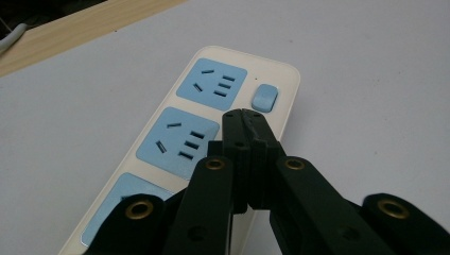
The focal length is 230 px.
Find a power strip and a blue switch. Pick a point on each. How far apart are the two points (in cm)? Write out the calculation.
Power strip: pixel (230, 80), depth ≈ 13.9 cm
Blue switch: pixel (263, 102), depth ≈ 12.7 cm
Gap across the image ≈ 2.3 cm
Depth gap = 13.9 − 12.7 = 1.2 cm
Total distance = √(gap across the image² + depth gap²) = √(2.3² + 1.2²) = 2.6 cm
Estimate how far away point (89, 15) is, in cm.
27.1
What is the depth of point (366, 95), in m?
0.161
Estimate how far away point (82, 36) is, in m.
0.249
